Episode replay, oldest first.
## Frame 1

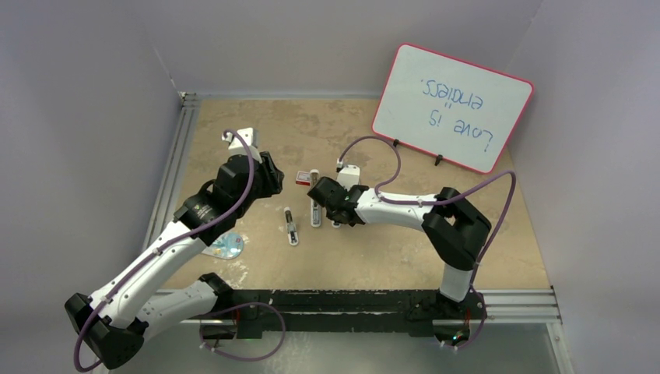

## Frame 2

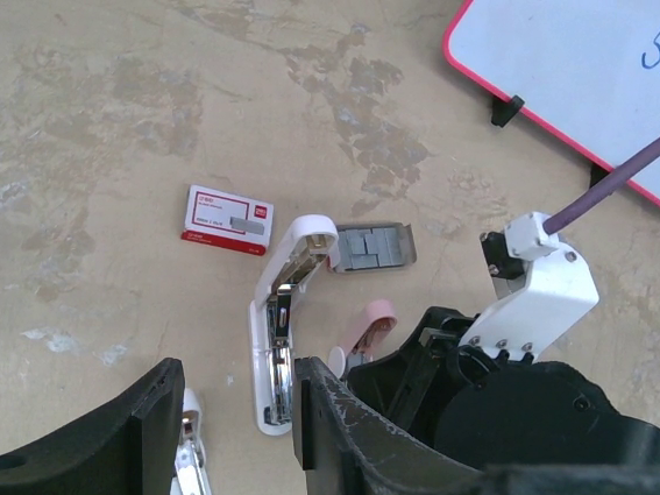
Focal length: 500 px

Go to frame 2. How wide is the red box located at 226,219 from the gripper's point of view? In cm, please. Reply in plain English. 4.2 cm or so.
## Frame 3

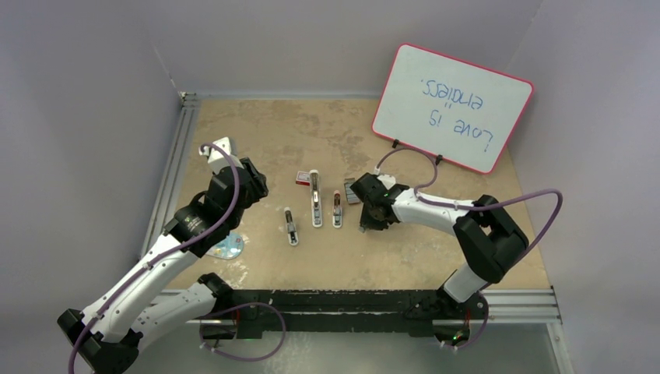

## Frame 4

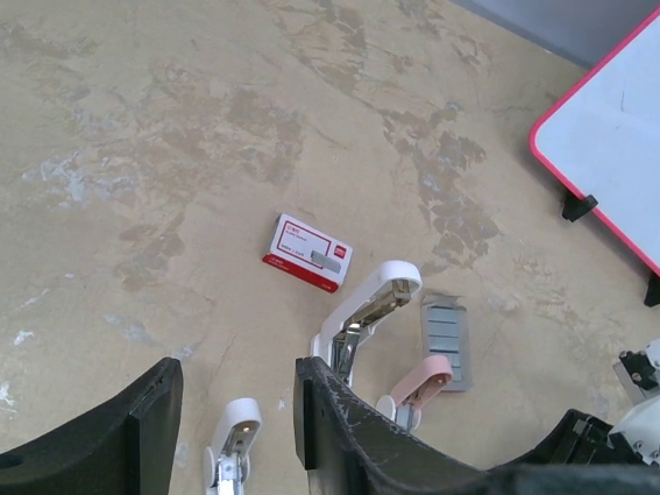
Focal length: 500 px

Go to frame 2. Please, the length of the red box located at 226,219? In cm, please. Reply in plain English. Roughly 6.8 cm at its longest.
